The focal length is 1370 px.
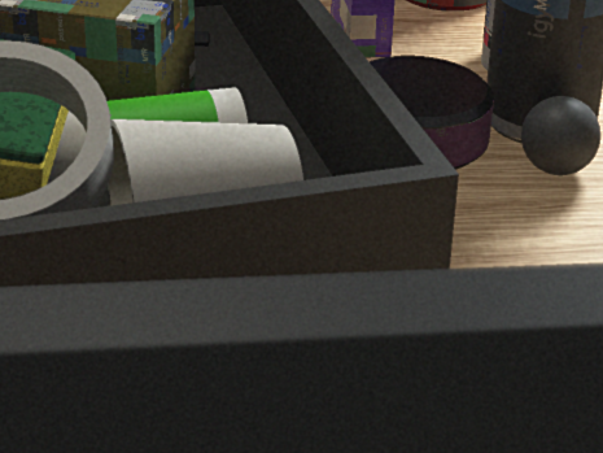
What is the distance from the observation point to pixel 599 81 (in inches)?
29.82

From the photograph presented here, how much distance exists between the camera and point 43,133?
0.62 m

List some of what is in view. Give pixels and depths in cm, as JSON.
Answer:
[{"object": "ball", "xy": [560, 135], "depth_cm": 71.4}]

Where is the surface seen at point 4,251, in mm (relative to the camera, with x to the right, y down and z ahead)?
(-116, 10, 542)

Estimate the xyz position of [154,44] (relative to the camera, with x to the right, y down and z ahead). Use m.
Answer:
(-0.076, -0.094, 0.713)

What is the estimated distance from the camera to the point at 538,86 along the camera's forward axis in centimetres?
74.6

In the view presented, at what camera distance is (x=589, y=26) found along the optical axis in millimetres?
729

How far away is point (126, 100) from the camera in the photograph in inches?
27.75

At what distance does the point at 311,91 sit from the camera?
744 mm

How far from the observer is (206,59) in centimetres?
84.7

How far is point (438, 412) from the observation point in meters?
0.26
